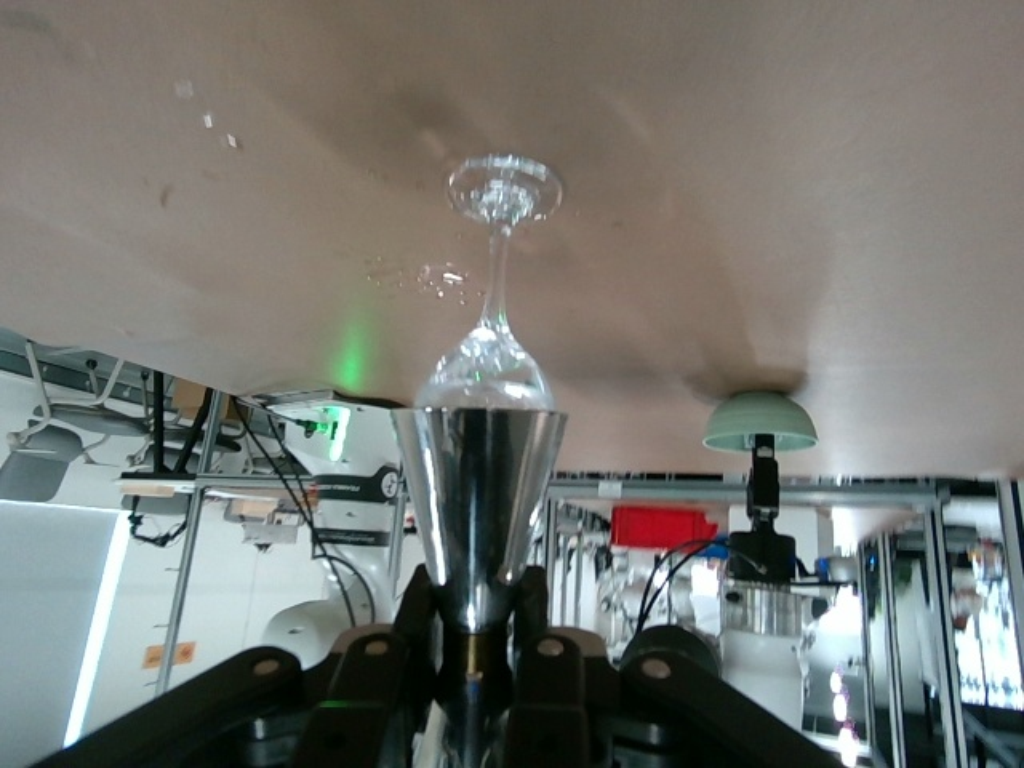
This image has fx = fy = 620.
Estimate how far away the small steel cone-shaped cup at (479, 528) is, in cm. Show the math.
Actual span ~ 4.8 cm
Endpoints: (479, 410), (479, 631)
Span in the image = 631 - 410 = 221 px
Distance from the camera = focal length * actual span / span in the image = 620 * 4.8 / 221 = 13.5 cm
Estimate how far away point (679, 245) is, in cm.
41.3
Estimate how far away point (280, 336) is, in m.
0.65
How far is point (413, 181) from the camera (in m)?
0.36
